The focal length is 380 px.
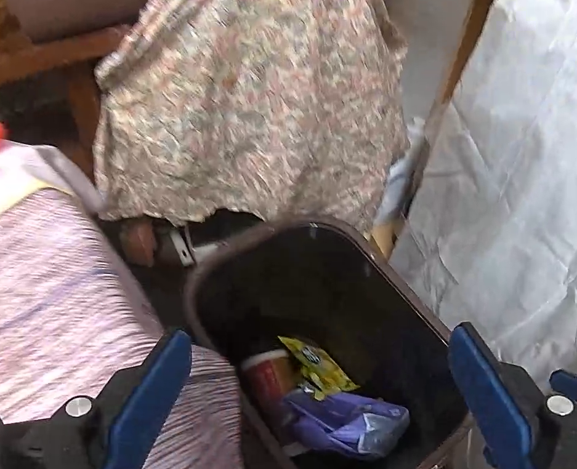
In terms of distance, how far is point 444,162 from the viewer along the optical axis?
0.572m

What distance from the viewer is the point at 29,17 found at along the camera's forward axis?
0.366 m

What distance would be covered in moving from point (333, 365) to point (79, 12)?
653mm

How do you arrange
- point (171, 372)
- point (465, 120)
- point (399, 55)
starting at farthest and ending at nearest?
point (399, 55)
point (465, 120)
point (171, 372)

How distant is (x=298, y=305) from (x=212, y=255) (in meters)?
0.192

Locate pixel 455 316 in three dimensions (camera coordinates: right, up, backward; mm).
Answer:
(273, -136, -570)

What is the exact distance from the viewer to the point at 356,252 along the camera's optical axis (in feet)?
1.369

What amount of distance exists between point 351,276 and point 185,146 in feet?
1.123

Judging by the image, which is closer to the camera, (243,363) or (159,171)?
(243,363)

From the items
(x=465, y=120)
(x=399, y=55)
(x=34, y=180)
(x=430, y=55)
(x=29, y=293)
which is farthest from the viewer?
(x=430, y=55)

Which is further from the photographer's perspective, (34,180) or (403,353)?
(403,353)

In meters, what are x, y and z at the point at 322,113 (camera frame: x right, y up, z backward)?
(0.059, 0.215, -0.648)

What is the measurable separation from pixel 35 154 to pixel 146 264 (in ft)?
2.087

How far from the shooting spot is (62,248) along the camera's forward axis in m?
0.197

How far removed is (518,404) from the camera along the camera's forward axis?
0.217 feet

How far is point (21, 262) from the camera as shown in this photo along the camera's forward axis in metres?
0.187

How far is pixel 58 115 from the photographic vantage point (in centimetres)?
73.8

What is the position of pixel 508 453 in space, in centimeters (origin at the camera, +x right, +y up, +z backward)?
(4.7, -4.9, -6.3)

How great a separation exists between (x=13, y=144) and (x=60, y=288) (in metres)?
0.167

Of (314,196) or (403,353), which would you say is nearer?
(403,353)

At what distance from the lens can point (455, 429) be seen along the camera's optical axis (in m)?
0.285

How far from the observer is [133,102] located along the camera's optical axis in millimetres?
527

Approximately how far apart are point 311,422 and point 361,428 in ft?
0.221
